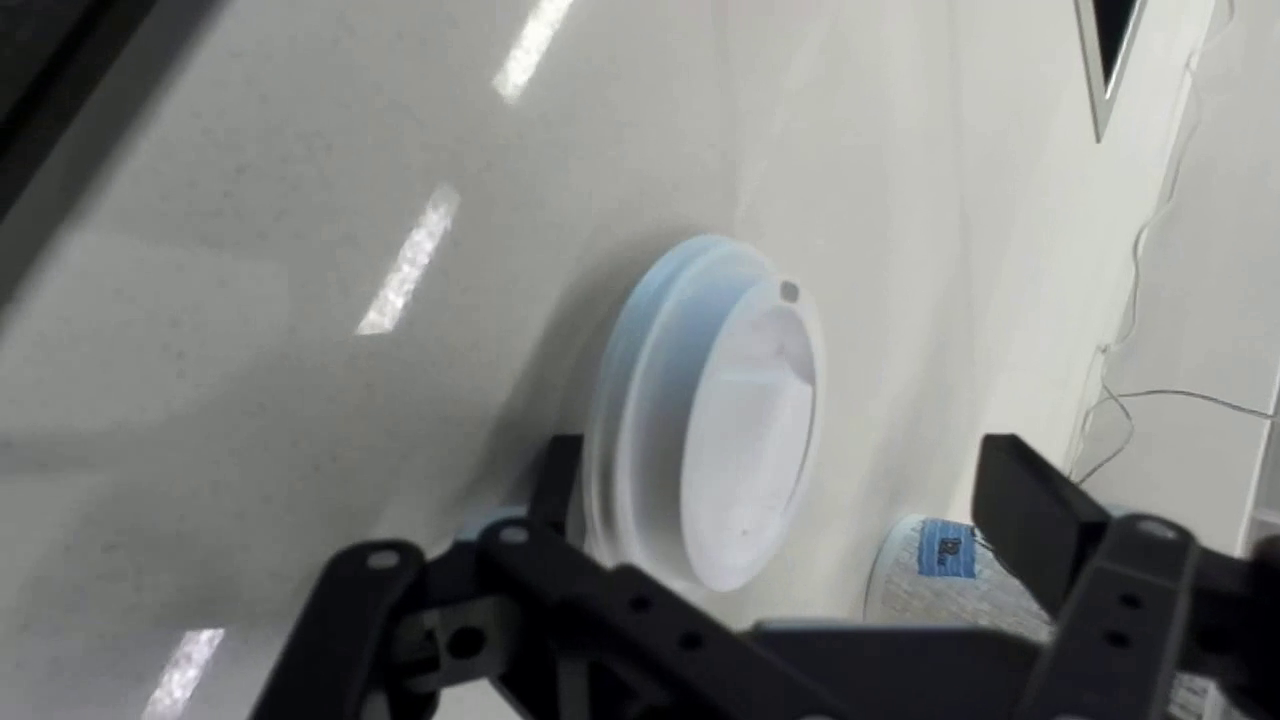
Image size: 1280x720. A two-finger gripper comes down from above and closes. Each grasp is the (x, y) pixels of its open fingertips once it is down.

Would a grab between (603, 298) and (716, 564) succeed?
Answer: Yes

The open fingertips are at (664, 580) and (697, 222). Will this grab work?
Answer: Yes

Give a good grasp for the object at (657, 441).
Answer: [[666, 577], [710, 221]]

